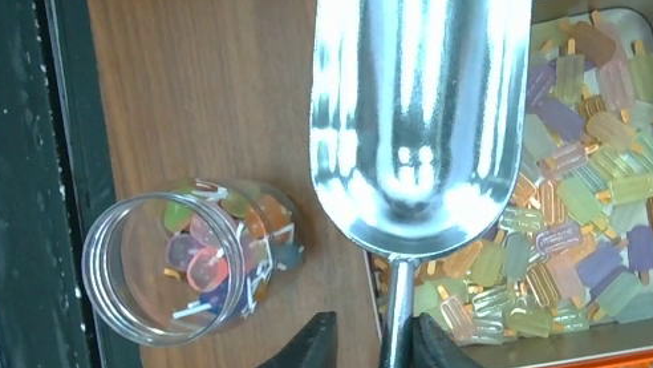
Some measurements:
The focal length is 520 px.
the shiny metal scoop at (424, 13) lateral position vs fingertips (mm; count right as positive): 14
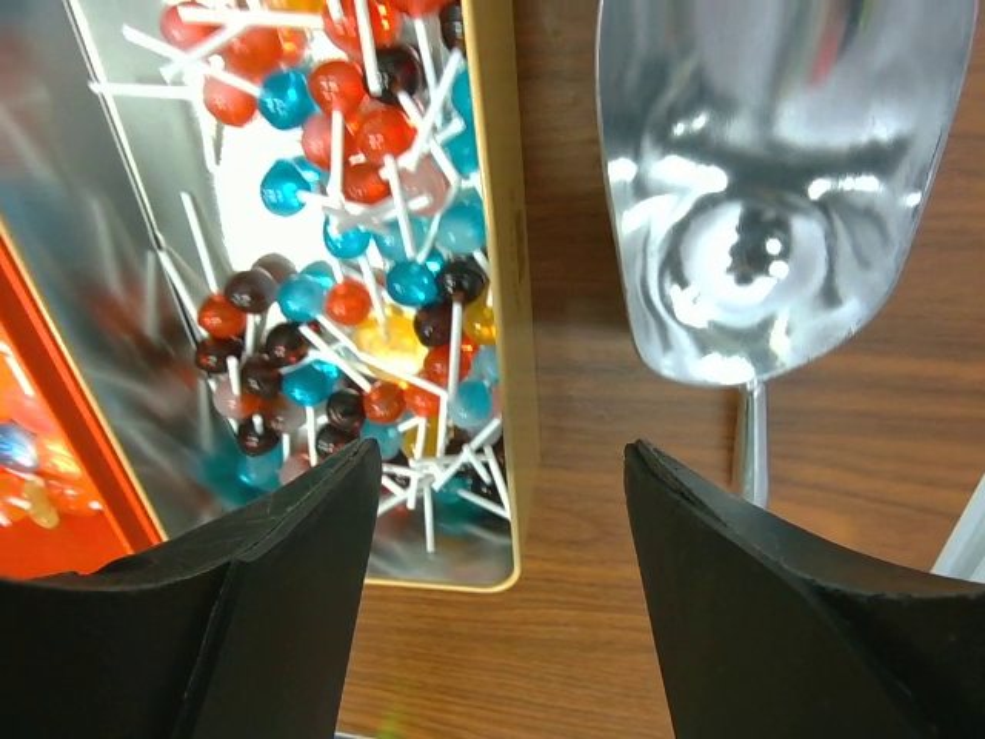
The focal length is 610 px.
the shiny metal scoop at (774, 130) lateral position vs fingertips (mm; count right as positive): 55
